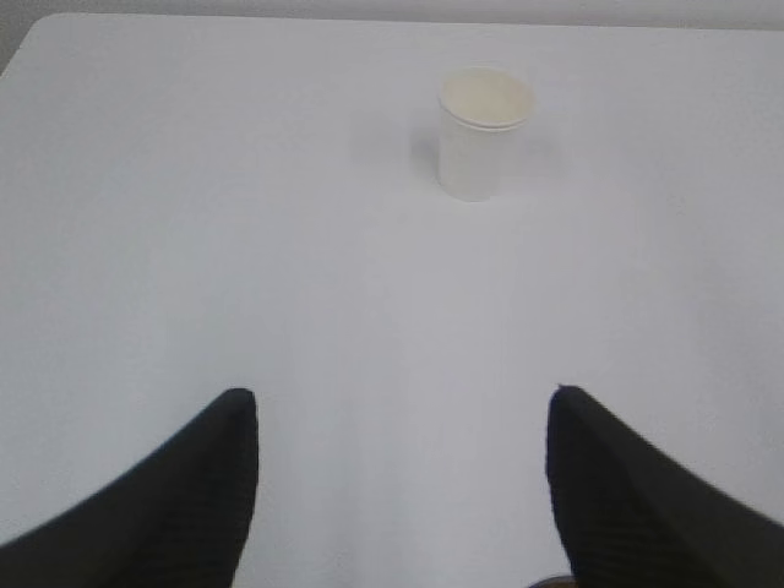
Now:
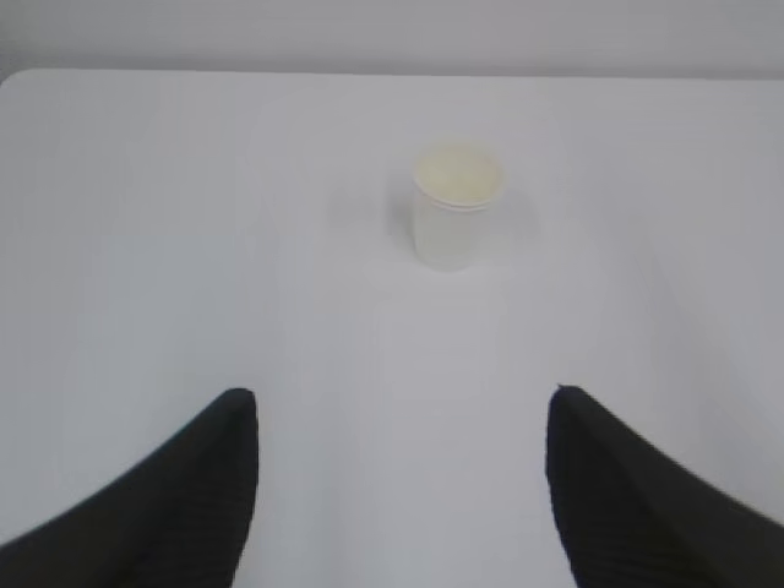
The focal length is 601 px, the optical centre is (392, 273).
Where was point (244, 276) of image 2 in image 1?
[270, 202]
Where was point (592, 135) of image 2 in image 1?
[617, 75]
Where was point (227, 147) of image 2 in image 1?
[251, 84]
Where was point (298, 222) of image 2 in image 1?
[322, 154]
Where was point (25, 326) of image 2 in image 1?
[56, 244]
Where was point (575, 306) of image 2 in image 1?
[600, 234]
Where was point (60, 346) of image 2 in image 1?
[91, 263]
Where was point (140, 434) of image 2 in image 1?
[171, 343]
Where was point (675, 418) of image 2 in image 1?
[702, 338]
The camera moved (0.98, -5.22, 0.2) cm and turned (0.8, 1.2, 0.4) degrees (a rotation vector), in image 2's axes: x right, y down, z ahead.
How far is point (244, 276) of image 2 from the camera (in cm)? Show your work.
In image 1: (270, 202)
Lens distortion: small
With the camera's turn undone = (270, 202) rotated by (-0.8, -1.2, -0.4) degrees = (257, 211)
Shift in y = 211 - 276 = -65 px
Pixels from centre = 211 - 273 = -62 px
Depth = (focal length * move down - pixels from centre * move ahead) / shift = (601 * (-5.22) - (-62) * 0.2) / (-65) = (-3137.22 - (-12.4)) / (-65) = -3124.82 / (-65) = 48.1 cm
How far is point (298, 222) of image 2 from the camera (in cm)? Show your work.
In image 1: (322, 154)
Lens distortion: small
With the camera's turn undone = (322, 154) rotated by (-0.8, -1.2, -0.4) degrees = (309, 163)
Shift in y = 163 - 222 = -59 px
Pixels from centre = 163 - 273 = -110 px
Depth = (focal length * move down - pixels from centre * move ahead) / shift = (601 * (-5.22) - (-110) * 0.2) / (-59) = (-3137.22 - (-22)) / (-59) = -3115.22 / (-59) = 52.8 cm
